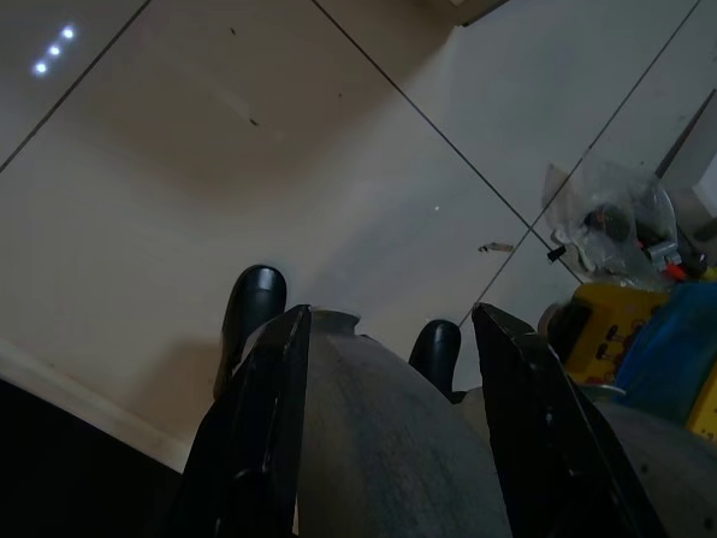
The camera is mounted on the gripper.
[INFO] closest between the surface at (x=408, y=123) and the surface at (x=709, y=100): the surface at (x=408, y=123)
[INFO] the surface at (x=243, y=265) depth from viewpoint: 646 mm
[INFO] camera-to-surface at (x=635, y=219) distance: 802 mm
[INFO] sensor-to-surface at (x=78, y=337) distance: 597 mm
